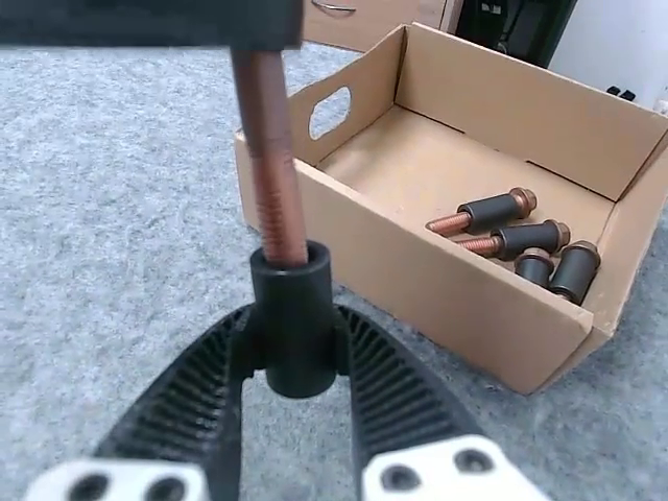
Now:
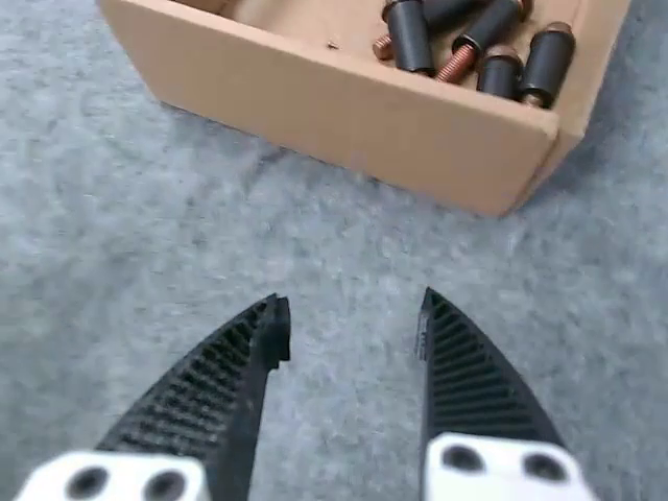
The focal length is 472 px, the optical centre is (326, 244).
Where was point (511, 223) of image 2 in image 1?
[537, 403]
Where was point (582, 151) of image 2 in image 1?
[602, 354]
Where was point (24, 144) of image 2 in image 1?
[127, 231]
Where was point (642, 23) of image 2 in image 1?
[655, 260]
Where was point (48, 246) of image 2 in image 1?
[121, 322]
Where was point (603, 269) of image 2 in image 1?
[619, 466]
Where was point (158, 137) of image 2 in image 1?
[239, 253]
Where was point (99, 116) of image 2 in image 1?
[194, 225]
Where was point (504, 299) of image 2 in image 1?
[526, 471]
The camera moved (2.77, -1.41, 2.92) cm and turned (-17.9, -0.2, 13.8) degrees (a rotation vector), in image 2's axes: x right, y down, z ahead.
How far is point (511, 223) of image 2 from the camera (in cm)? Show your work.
Match in image 1: (537, 403)
Lens distortion: small
Corrected for the turn = (537, 403) rotated by (17.9, 0.2, -13.8) degrees = (545, 199)
Disparity in x = 545 - 511 = 34 px
Pixels from centre = 545 - 326 = 219 px
Depth = (focal length * move right - pixels from centre * move ahead) / disparity = (472 * 2.77 - 219 * 2.92) / 34 = (1307.44 - 639.48) / 34 = 667.96 / 34 = 19.6 cm
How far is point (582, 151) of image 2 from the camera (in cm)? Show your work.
Match in image 1: (602, 354)
Lens distortion: small
Corrected for the turn = (602, 354) rotated by (17.9, 0.2, -13.8) degrees = (604, 137)
Disparity in x = 604 - 582 = 22 px
Pixels from centre = 604 - 326 = 278 px
Depth = (focal length * move right - pixels from centre * move ahead) / disparity = (472 * 2.77 - 278 * 2.92) / 22 = (1307.44 - 811.76) / 22 = 495.68 / 22 = 22.5 cm
